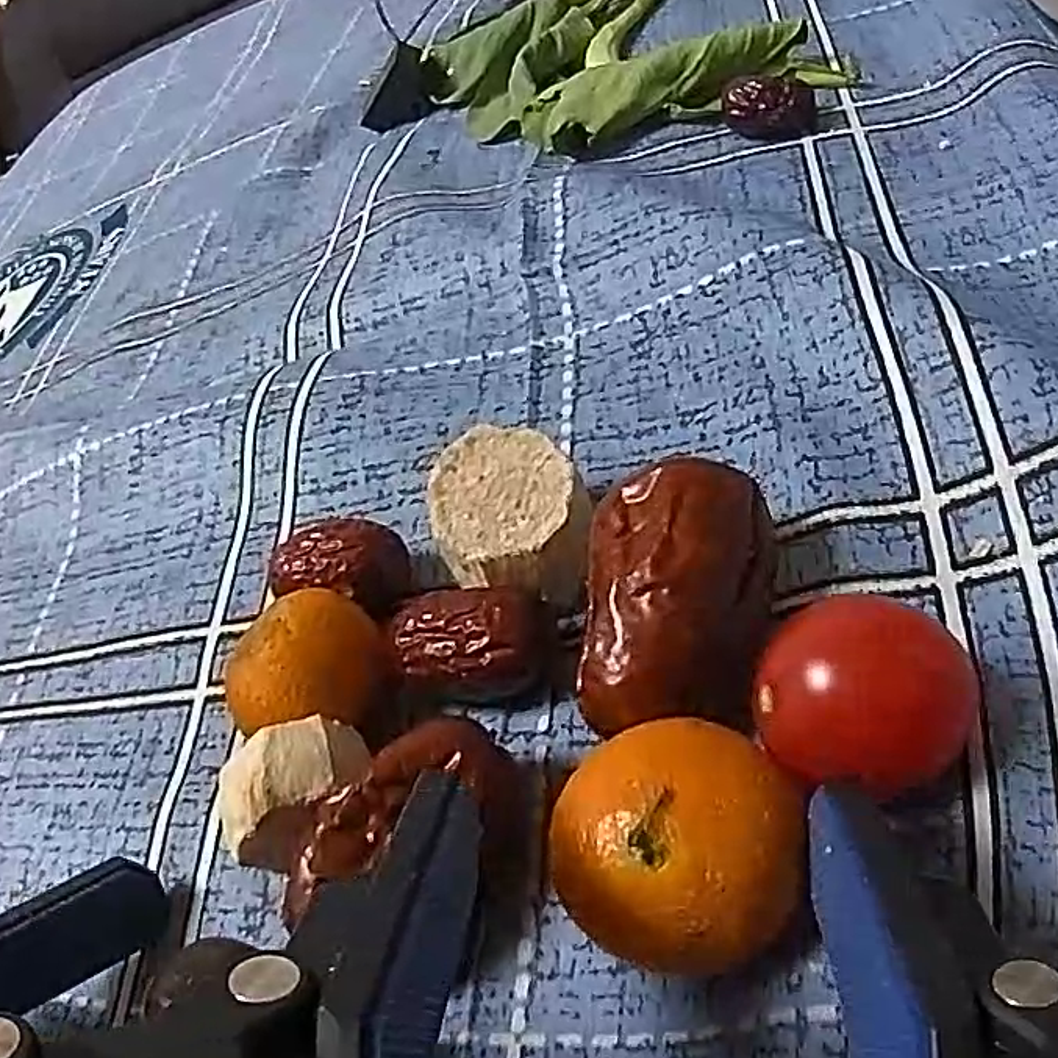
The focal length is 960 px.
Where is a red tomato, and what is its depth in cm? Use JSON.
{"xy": [863, 693], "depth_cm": 12.0}
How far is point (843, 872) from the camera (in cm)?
10.1
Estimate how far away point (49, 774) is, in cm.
19.1
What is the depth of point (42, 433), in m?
0.280
